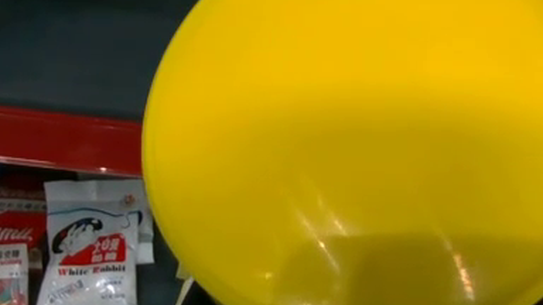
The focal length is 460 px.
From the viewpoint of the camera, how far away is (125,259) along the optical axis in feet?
2.246

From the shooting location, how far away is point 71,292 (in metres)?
0.659

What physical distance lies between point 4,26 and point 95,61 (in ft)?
0.287

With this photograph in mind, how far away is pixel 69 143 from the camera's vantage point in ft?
1.103

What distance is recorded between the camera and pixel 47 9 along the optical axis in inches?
16.86

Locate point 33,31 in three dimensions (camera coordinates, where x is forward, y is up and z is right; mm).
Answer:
(401, 96, -191)

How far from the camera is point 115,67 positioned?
376mm

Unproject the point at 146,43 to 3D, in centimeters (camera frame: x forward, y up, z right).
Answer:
(40.5, 9.0, -10.3)

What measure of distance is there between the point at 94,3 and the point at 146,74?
120mm

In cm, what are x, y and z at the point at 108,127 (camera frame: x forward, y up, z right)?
(33.5, 1.6, -11.2)

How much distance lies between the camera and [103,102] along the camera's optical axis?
1.124ft

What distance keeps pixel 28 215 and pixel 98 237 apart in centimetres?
11.5

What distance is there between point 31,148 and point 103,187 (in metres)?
0.425

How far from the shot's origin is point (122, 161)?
337 millimetres

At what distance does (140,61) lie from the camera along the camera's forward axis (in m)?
0.385

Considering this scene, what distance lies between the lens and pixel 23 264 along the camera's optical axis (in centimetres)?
66.8

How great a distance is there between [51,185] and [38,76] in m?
0.424
